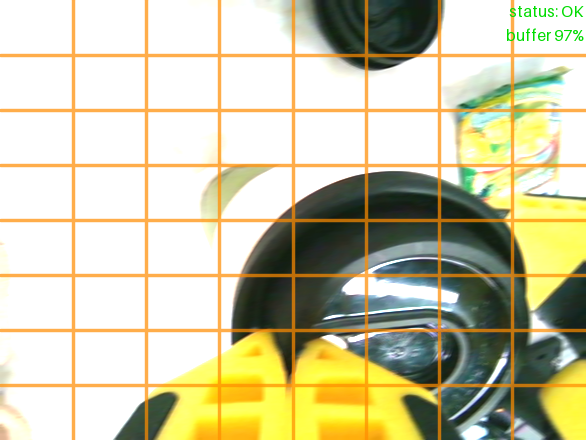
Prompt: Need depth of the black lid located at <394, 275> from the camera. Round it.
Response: 0.09 m

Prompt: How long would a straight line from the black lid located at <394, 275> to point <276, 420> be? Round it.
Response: 0.04 m

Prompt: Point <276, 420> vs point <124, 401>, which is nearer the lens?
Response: Point <276, 420>

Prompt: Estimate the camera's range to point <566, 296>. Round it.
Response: 0.17 m

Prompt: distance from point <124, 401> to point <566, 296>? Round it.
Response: 0.28 m

